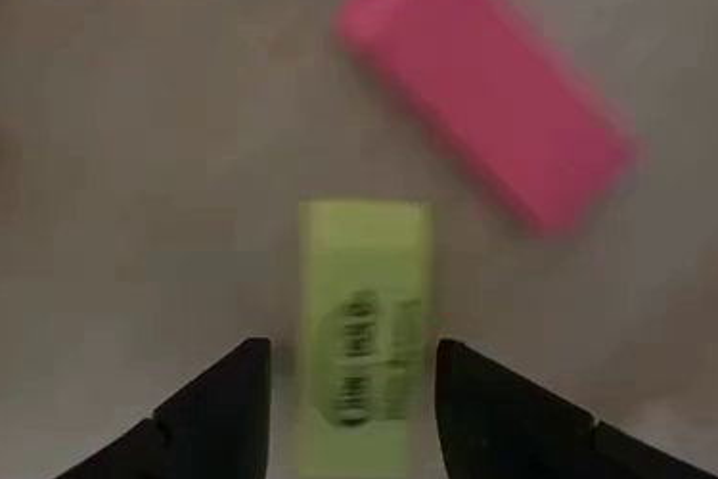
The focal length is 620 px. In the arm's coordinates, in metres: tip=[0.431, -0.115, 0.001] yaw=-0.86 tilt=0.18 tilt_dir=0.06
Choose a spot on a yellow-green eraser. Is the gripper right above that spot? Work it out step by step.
Yellow-green eraser: at (360, 336)
Going straight down, the gripper lands at: (356, 367)
Gap right in the picture ≈ 0.001 m
Gap up in the picture ≈ 0.006 m
Picture right, in the arm's axes = (cos(yaw), sin(yaw)) = (cos(-0.86), sin(-0.86)) = (0.652, -0.758)
Picture up, in the arm's axes = (-sin(yaw), cos(yaw)) = (0.758, 0.652)
Move = gap right * picture right + gap up * picture up = 0.001 * (0.652, -0.758) + 0.006 * (0.758, 0.652) = (0.005, 0.003) m
Target = tip + move = (0.431, -0.115) + (0.005, 0.003) = (0.436, -0.112) m
Length of the move = sqrt(0.005^2 + 0.003^2) = 0.006 m
Lined up (within 0.02 m)? 0.006 < 0.02, so yes
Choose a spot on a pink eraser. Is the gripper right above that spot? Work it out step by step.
Pink eraser: at (487, 81)
Going straight down, the gripper lands at: (356, 367)
Gap right in the picture ≈ 0.020 m
Gap up in the picture ≈ 0.049 m
Picture right, in the arm's axes = (cos(yaw), sin(yaw)) = (cos(-0.86), sin(-0.86)) = (0.652, -0.758)
Picture up, in the arm's axes = (-sin(yaw), cos(yaw)) = (0.758, 0.652)
Move = gap right * picture right + gap up * picture up = 0.020 * (0.652, -0.758) + 0.049 * (0.758, 0.652) = (0.050, 0.017) m
Target = tip + move = (0.431, -0.115) + (0.050, 0.017) = (0.481, -0.098) m
Length of the move = sqrt(0.050^2 + 0.017^2) = 0.053 m
Lined up (within 0.02 m)? 0.053 >= 0.02, so no
